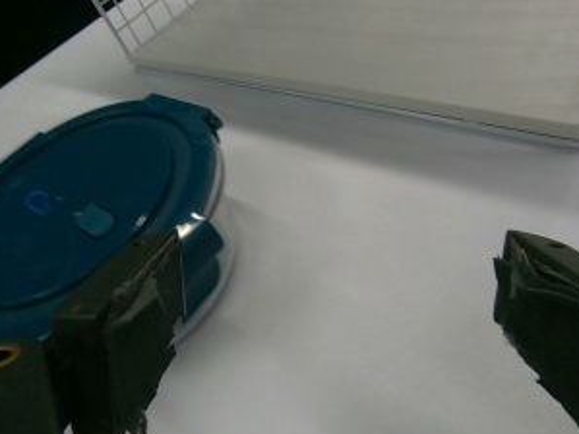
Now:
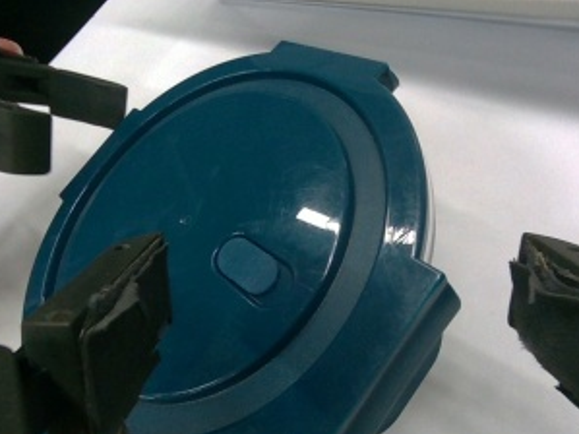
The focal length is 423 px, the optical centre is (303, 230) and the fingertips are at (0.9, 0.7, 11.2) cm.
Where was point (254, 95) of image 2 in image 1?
[127, 126]
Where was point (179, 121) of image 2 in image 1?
[72, 140]
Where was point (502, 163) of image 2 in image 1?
[304, 187]
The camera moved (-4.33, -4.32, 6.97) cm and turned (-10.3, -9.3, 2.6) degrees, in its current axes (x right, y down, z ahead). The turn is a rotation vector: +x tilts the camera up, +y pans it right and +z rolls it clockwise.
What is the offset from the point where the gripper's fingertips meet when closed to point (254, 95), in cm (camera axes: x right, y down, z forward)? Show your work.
Match in image 1: (127, 126)
Lens distortion: small
Corrected for the turn = (127, 126) rotated by (10.3, 9.3, -2.6) degrees = (189, 56)
Parallax in x = 189 - 254 = -65 px
Pixels from centre = 189 - 303 = -114 px
Depth = (focal length * move right - pixels from centre * move ahead) / parallax = (423 * (-4.33) - (-114) * 6.97) / (-65) = (-1831.59 - (-794.58)) / (-65) = -1037.01 / (-65) = 16.0 cm
Right of the camera = (x - centre x) * depth / focal length = (254 - 303) * 16.0 / 423 = -1.9 cm
Down from the camera = (y - centre y) * depth / focal length = (95 - 230) * 16.0 / 423 = -5.1 cm
Offset = (right, down, depth) - fingertips = (-1.9, -5.1, 16.0) - (0.9, 0.7, 11.2) = (-2.8, -5.8, 4.8) cm
Between the fingers? no
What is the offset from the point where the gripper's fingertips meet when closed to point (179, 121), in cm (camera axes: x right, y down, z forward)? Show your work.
Match in image 1: (72, 140)
Lens distortion: small
Corrected for the turn = (72, 140) rotated by (10.3, 9.3, -2.6) degrees = (140, 75)
Parallax in y = 75 - 121 = -46 px
Pixels from centre = 75 - 230 = -155 px
Depth = (focal length * move down - pixels from centre * move ahead) / parallax = (423 * (-4.32) - (-155) * 6.97) / (-46) = (-1827.36 - (-1080.35)) / (-46) = -747.01 / (-46) = 16.2 cm
Right of the camera = (x - centre x) * depth / focal length = (179 - 303) * 16.2 / 423 = -4.7 cm
Down from the camera = (y - centre y) * depth / focal length = (121 - 230) * 16.2 / 423 = -4.2 cm
Offset = (right, down, depth) - fingertips = (-4.7, -4.2, 16.2) - (0.9, 0.7, 11.2) = (-5.6, -4.9, 5.0) cm
Between the fingers? no
